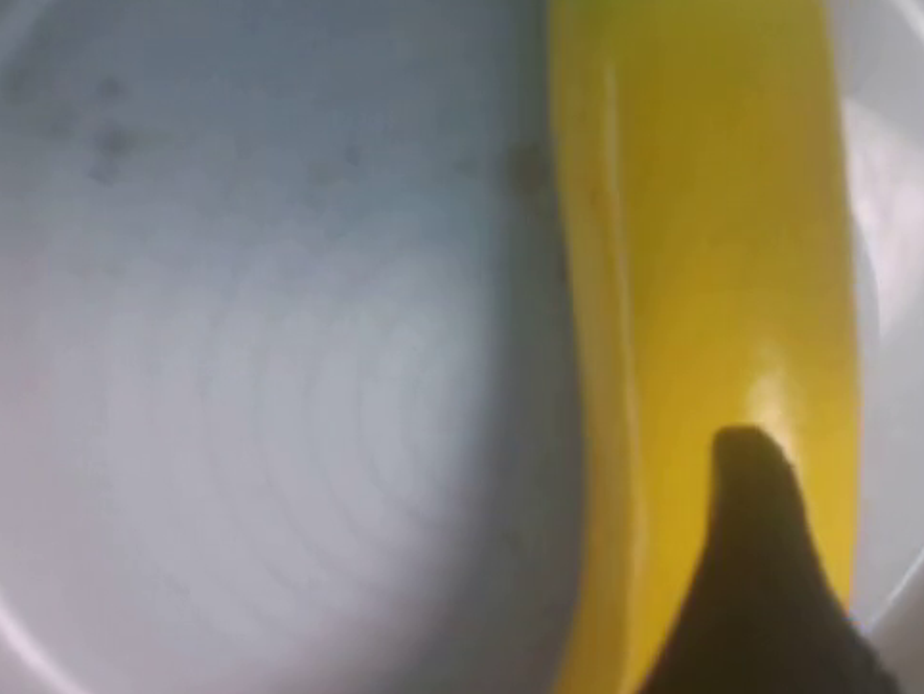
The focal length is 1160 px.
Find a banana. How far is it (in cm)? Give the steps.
Pixel: (694, 96)
Endpoints: (571, 282), (849, 288)
Apparent size = sqrt((849 - 571)**2 + (288 - 282)**2) = 278 px
Real size ~ 3.6 cm
Distance = focal length * real size / apparent size = 1160 * 3.6 / 278 = 15.0 cm
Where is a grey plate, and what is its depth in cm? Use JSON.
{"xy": [269, 390], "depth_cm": 16.5}
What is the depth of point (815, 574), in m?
0.09
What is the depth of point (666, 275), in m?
0.14
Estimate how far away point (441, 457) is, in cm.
17.4
